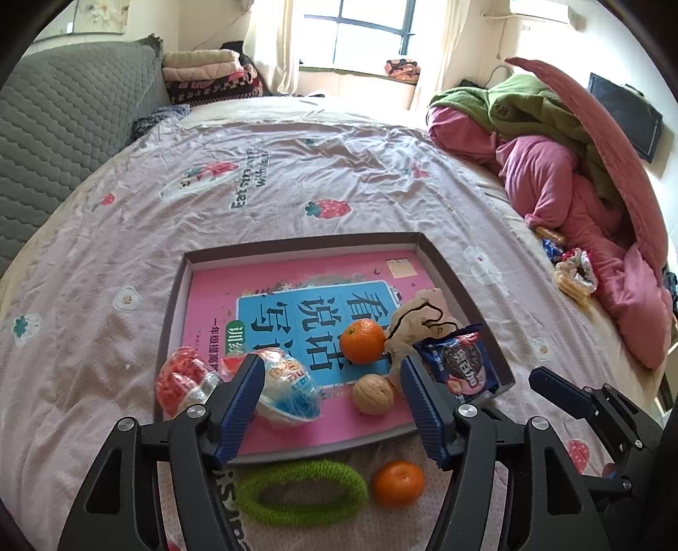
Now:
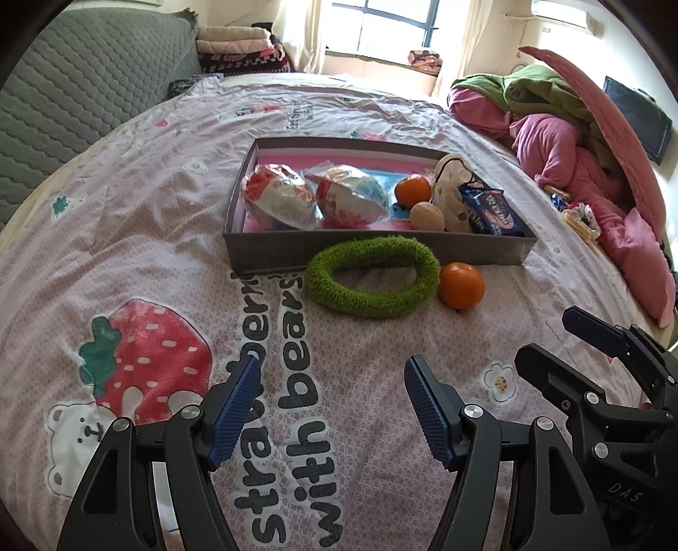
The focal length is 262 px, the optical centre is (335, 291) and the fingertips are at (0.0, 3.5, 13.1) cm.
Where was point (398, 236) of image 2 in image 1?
[323, 463]
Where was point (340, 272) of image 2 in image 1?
[267, 490]
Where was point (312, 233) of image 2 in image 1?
[232, 465]
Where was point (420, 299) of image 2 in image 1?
[346, 516]
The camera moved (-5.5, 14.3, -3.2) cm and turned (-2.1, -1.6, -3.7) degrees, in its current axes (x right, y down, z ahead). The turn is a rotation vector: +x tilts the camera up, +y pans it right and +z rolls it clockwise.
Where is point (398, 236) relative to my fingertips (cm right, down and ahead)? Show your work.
Same point in image 1: (323, 463)
Lens distortion: too large to triangulate
Depth ≈ 18.1 cm
Right of the camera ≈ 4.5 cm
Down from the camera ≈ -3.9 cm
From the fingertips = (right, down, depth) − fingertips = (4.5, -3.9, 18.1) − (0.0, 3.5, 13.1) = (4.5, -7.4, 5.0) cm
Would closing now pinch that exact spot? no
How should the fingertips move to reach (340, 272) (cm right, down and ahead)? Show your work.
Same point in image 1: (267, 490)
Lens distortion: too large to triangulate
Depth ≈ 19.3 cm
Right of the camera = (x − centre x) × depth ÷ focal length = (340 − 335) × 19.3 ÷ 262 = 0.4 cm
Down from the camera = (y − centre y) × depth ÷ focal length = (272 − 291) × 19.3 ÷ 262 = -1.4 cm
From the fingertips = (right, down, depth) − fingertips = (0.4, -1.4, 19.3) − (0.0, 3.5, 13.1) = (0.4, -4.9, 6.2) cm
Would closing now pinch that exact spot? no
